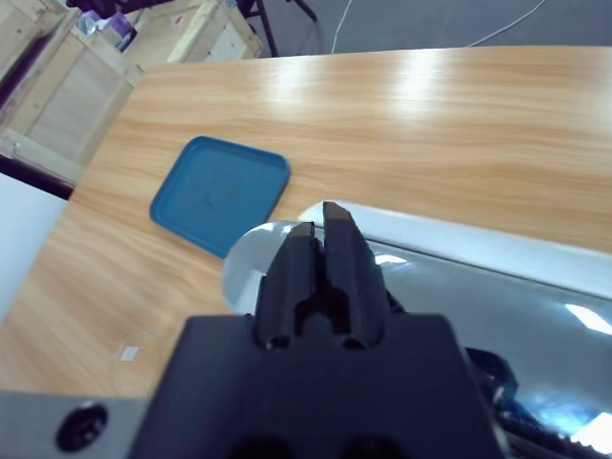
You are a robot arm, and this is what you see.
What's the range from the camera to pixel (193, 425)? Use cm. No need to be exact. 4 cm
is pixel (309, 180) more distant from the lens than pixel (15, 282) no
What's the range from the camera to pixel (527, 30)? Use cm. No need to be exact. 117 cm
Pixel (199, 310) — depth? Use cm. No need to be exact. 40 cm
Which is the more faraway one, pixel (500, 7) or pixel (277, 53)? pixel (277, 53)
